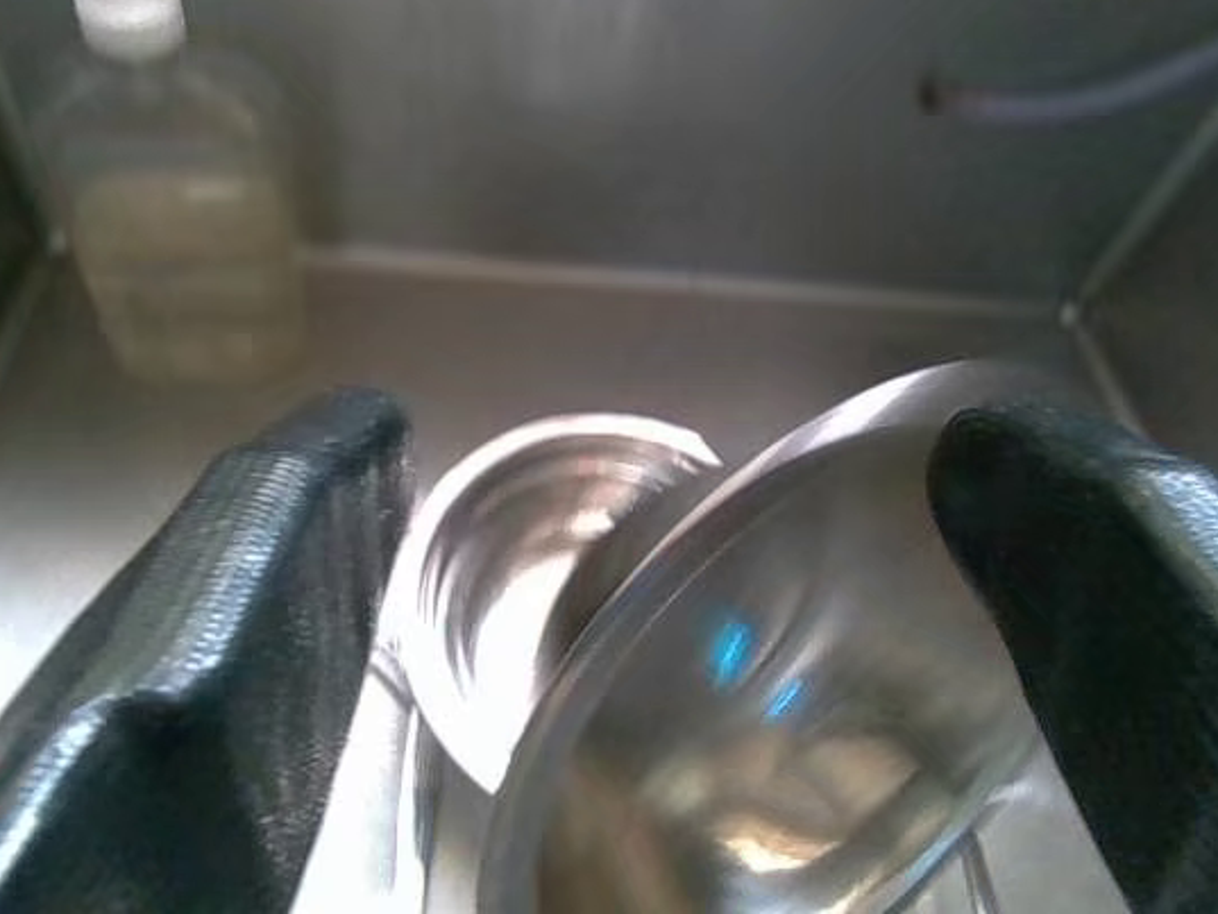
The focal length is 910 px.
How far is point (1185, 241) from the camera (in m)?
0.42
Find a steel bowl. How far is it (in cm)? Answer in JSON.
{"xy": [527, 506], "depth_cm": 32.5}
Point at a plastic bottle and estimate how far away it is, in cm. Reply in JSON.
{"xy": [157, 130], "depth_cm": 28.9}
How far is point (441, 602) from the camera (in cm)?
30.2
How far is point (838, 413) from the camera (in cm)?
11.7
